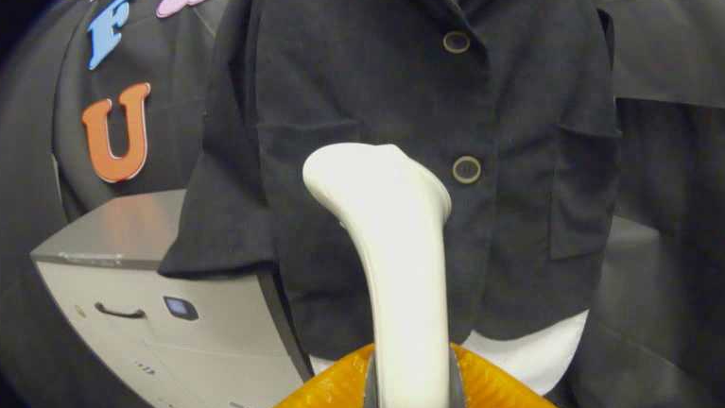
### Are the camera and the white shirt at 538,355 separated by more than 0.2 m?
yes

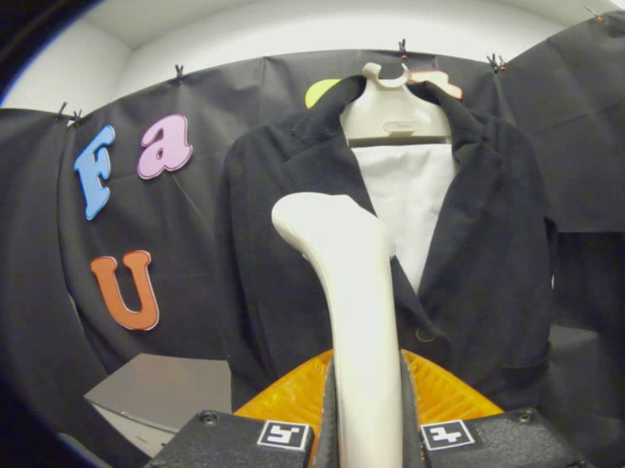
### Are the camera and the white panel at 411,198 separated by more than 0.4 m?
no

